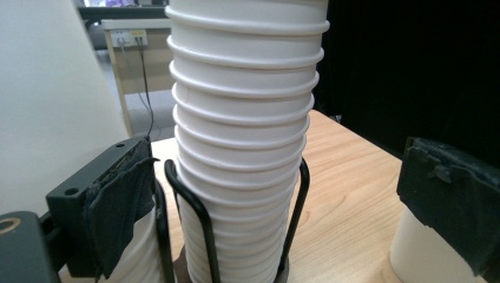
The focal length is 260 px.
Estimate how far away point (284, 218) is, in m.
0.191
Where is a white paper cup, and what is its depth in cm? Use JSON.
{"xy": [249, 109], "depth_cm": 12.4}
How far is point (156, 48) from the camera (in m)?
1.411
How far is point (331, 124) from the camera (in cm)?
52.9
